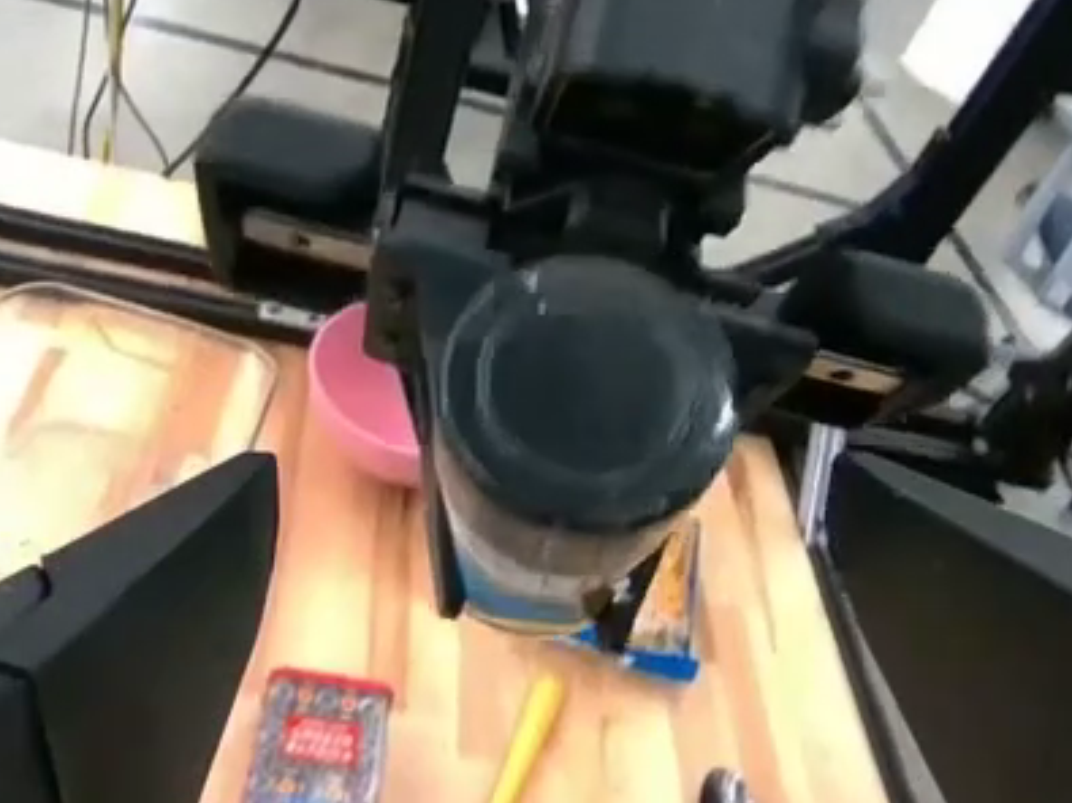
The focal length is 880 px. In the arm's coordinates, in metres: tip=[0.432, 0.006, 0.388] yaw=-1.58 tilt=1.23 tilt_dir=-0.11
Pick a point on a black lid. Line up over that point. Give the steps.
Black lid: pixel (584, 392)
Going straight down, the gripper lands at: (536, 537)
Error right in the image: about 0.006 m
Error up in the image: about 0.020 m
Image right, in the arm's axes = (cos(yaw), sin(yaw)) = (cos(-1.58), sin(-1.58)) = (-0.009, -1.000)
Image up, in the arm's axes = (-sin(yaw), cos(yaw)) = (1.000, -0.009)
Move = error right * image right + error up * image up = 0.006 * (-0.009, -1.000) + 0.020 * (1.000, -0.009) = (0.020, -0.006) m
New position = tip + move = (0.432, 0.006) + (0.020, -0.006) = (0.452, 0.000) m
Length of the move = sqrt(0.020^2 + (-0.006)^2) = 0.021 m
Already lined up (within 0.02 m)? 0.021 >= 0.02, so no
